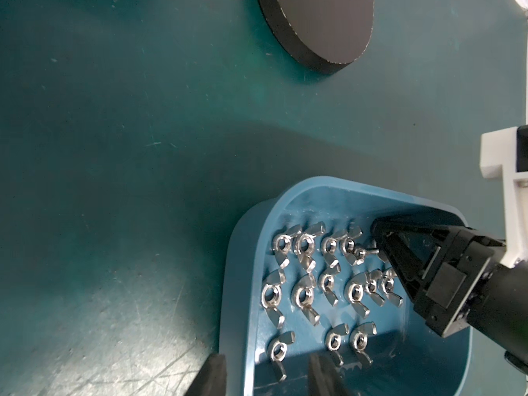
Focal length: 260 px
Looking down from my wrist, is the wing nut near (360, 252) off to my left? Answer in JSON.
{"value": false}
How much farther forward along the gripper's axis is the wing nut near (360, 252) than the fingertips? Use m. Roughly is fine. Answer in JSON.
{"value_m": 0.15}
